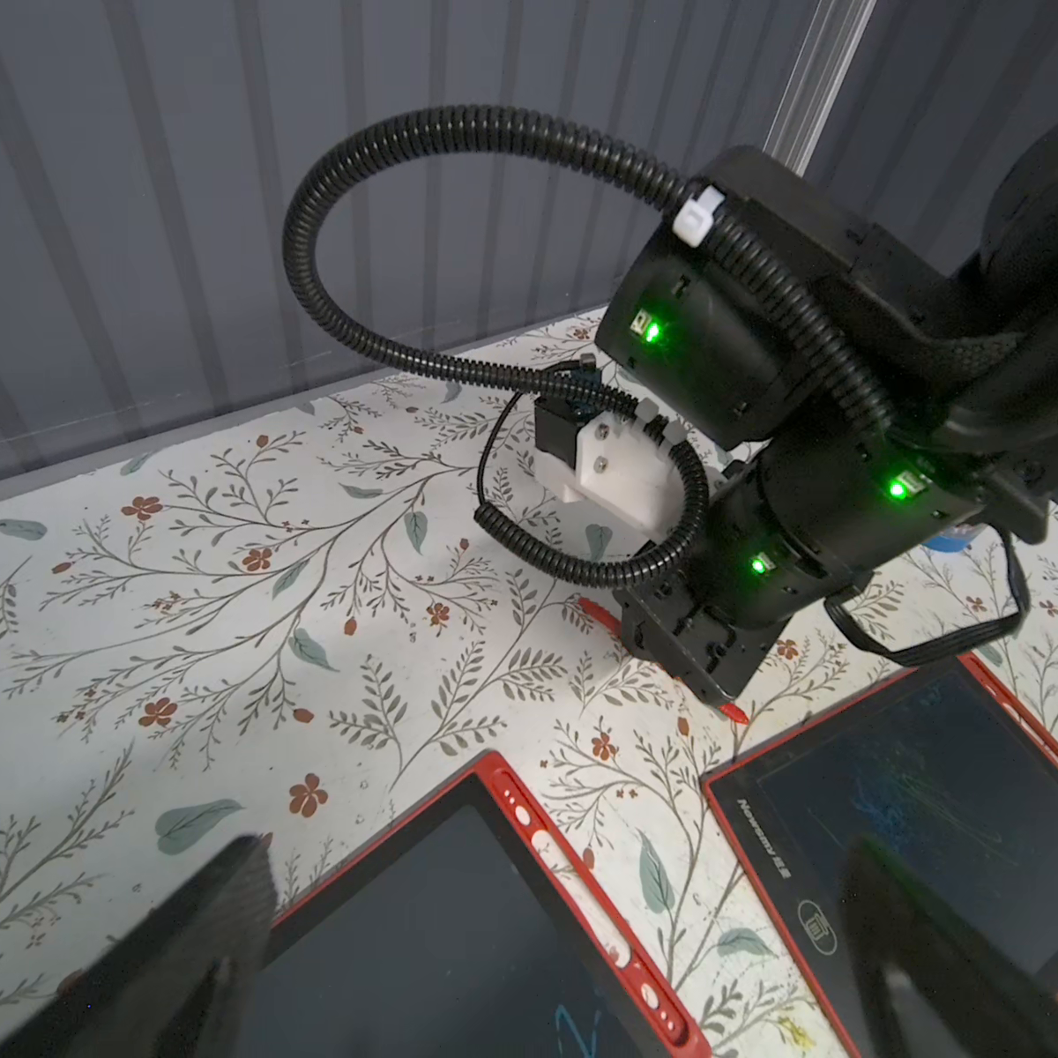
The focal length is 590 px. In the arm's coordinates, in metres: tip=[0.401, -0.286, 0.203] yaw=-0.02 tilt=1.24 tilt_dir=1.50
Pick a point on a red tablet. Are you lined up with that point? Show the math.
Red tablet: pixel (459, 945)
Spot straight below the gripper: (476, 1020)
Offset right in the picture: about -0.008 m
Offset up in the picture: about 0.023 m
Picture right, in the arm's axes = (cos(yaw), sin(yaw)) = (cos(-0.02), sin(-0.02)) = (1.000, -0.020)
Picture up, in the arm's axes = (-sin(yaw), cos(yaw)) = (0.020, 1.000)
Move = offset right * picture right + offset up * picture up = -0.008 * (1.000, -0.020) + 0.023 * (0.020, 1.000) = (-0.008, 0.023) m
New position = tip + move = (0.401, -0.286) + (-0.008, 0.023) = (0.393, -0.263) m
Distance to move = sqrt((-0.008)^2 + 0.023^2) = 0.024 m
Lined up (within 0.02 m)? 0.024 >= 0.02, so no
